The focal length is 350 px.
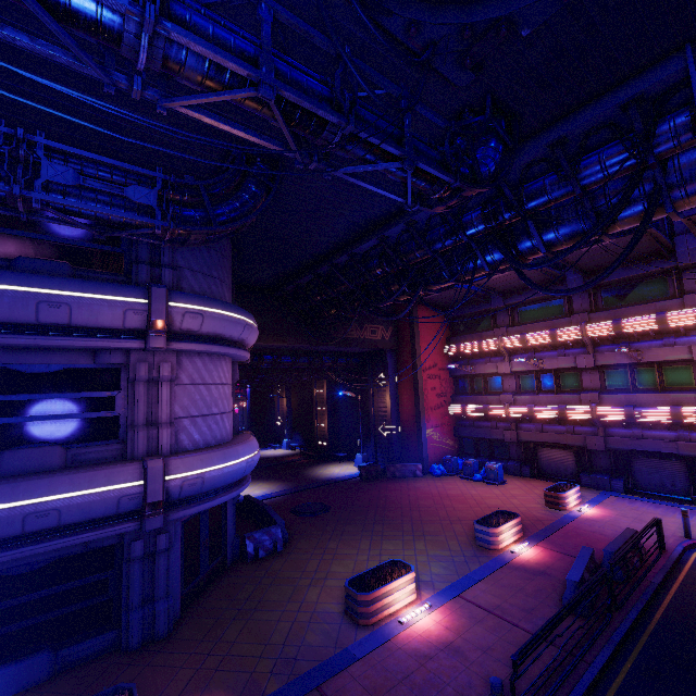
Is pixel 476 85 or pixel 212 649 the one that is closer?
pixel 476 85

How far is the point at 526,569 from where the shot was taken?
11.8 m

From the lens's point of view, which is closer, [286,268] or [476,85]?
[476,85]

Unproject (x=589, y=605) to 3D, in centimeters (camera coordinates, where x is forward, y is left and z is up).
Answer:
(938, -652, -693)

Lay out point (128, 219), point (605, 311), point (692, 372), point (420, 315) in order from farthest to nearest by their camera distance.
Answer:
point (420, 315) > point (605, 311) > point (692, 372) > point (128, 219)

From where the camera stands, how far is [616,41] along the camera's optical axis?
6.66m

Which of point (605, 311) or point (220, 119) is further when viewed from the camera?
point (605, 311)

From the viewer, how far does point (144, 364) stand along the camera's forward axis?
9.73 metres

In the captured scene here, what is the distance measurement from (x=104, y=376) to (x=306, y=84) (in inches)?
356

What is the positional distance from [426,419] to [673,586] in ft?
51.6

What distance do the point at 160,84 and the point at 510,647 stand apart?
1286cm

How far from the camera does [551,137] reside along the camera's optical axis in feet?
28.7

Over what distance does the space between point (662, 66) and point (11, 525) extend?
16511 millimetres

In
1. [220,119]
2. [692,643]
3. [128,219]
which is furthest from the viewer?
[692,643]

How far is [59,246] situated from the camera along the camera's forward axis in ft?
30.8

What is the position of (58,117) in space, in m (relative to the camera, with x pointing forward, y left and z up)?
(7.84, 6.53, 5.18)

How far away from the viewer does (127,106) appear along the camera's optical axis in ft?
25.0

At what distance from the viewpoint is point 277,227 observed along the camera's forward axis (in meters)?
13.6

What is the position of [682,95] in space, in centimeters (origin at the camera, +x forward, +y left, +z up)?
(762, -732, 553)

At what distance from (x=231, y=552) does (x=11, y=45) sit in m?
15.0

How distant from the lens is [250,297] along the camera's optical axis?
20.7m

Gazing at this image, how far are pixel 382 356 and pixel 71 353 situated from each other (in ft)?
69.3

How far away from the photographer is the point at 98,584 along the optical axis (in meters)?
9.03
